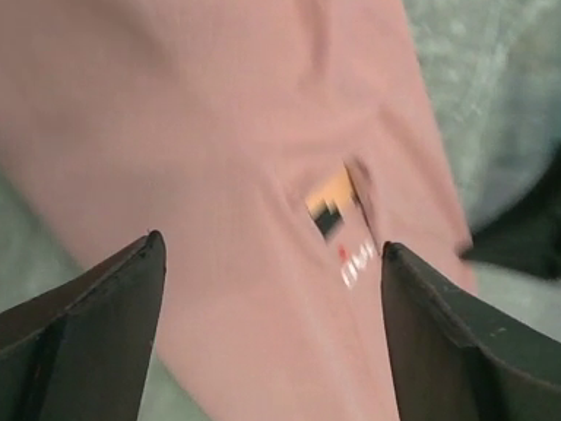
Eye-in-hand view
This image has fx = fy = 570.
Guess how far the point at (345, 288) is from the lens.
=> 387 millimeters
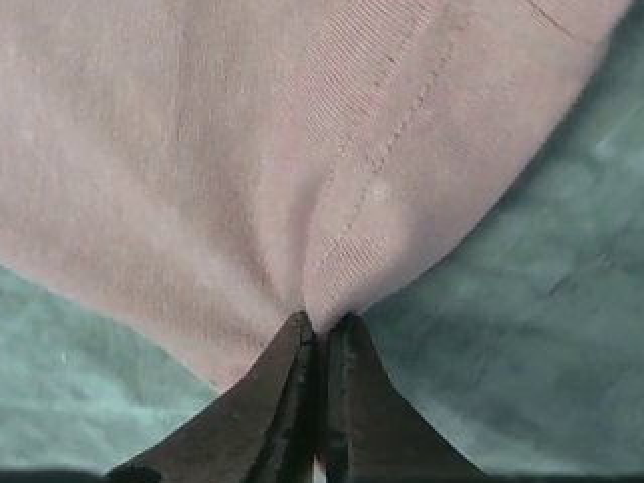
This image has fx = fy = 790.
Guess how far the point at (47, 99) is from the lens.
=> 145 millimeters
